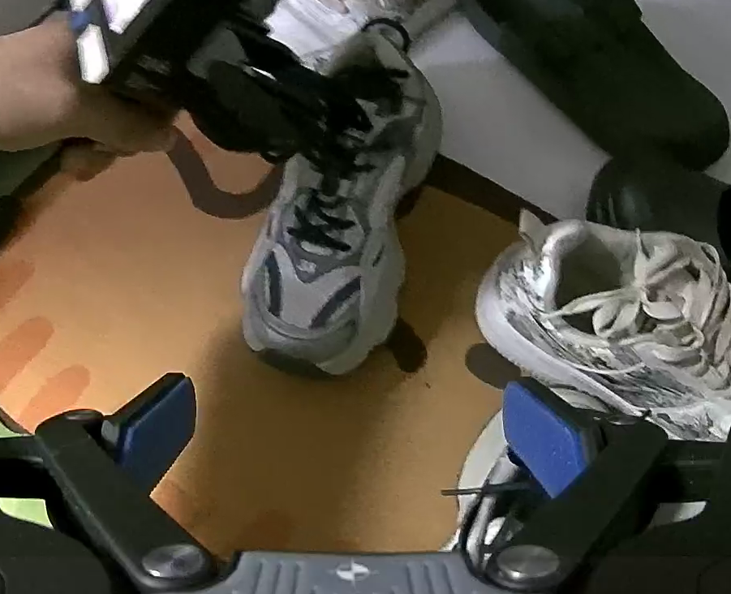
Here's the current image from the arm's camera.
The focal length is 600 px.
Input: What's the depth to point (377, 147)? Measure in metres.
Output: It's 0.385 metres away.
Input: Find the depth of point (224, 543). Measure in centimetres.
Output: It's 40.2 centimetres away.
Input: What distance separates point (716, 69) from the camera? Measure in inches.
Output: I'd estimate 20.7 inches.
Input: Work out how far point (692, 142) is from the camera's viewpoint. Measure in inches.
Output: 17.3 inches or so.
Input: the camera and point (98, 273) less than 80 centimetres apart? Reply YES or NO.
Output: YES.
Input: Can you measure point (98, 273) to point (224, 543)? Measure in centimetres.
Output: Roughly 24.4 centimetres.
